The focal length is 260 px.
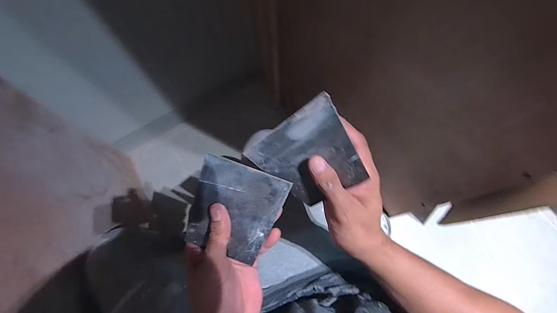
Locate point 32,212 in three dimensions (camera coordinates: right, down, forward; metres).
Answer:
(-0.443, 0.102, 0.462)

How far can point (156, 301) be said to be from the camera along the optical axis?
0.408 meters

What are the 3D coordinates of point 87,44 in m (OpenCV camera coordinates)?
(-0.484, -0.285, 0.651)

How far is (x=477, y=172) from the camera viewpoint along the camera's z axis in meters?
0.395

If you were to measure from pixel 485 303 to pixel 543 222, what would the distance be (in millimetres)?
967

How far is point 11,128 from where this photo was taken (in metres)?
0.523

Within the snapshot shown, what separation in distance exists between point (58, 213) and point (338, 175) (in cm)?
56.1

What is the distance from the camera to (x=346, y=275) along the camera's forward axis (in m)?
0.404

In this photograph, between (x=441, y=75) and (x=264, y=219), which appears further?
(x=441, y=75)

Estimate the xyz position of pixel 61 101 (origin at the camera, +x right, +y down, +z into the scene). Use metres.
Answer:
(-0.558, -0.142, 0.659)

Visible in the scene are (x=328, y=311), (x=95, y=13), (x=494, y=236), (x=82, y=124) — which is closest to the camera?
(x=328, y=311)

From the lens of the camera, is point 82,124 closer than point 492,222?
Yes

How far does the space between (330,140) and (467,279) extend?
1024 millimetres

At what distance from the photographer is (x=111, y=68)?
0.719 m

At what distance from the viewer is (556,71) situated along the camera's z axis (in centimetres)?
26.1

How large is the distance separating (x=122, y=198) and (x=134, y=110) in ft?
0.930

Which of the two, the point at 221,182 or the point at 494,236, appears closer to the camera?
the point at 221,182

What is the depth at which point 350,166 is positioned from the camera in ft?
0.858

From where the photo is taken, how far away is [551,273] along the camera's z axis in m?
0.884

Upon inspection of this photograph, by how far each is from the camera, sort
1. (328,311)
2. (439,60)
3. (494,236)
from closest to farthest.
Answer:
(328,311) < (439,60) < (494,236)

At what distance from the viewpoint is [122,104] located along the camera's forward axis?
2.609 ft

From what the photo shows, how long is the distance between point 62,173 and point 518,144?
2.716 ft

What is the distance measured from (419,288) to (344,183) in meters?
0.145
